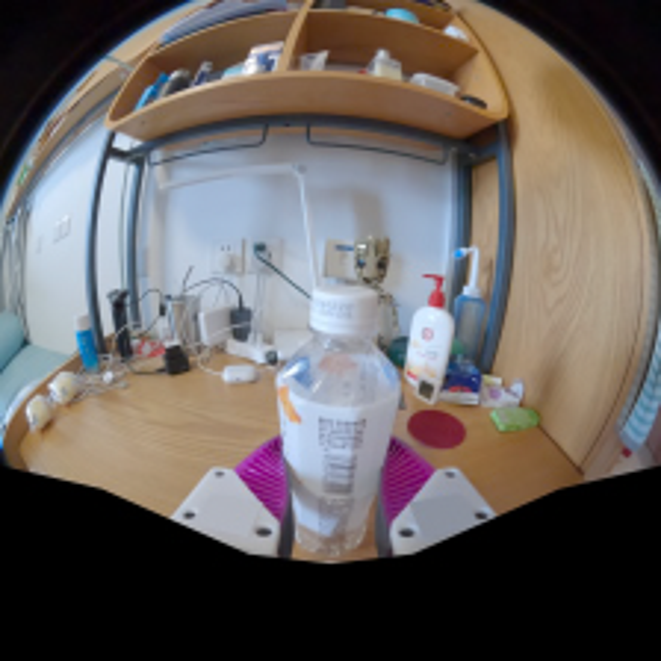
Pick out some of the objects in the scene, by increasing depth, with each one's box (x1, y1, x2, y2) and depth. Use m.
green packet: [490, 407, 540, 431]; 0.307 m
red round coaster: [407, 410, 466, 449]; 0.313 m
white pump bottle: [404, 274, 454, 404]; 0.380 m
blue box: [440, 360, 481, 404]; 0.400 m
black power adapter: [165, 342, 189, 375]; 0.408 m
blue spray bottle: [454, 248, 487, 363]; 0.435 m
blue cylindrical bottle: [454, 295, 487, 363]; 0.436 m
white power strip: [198, 307, 230, 348]; 0.486 m
white power strip: [224, 339, 277, 363]; 0.486 m
black power adapter: [230, 307, 251, 342]; 0.503 m

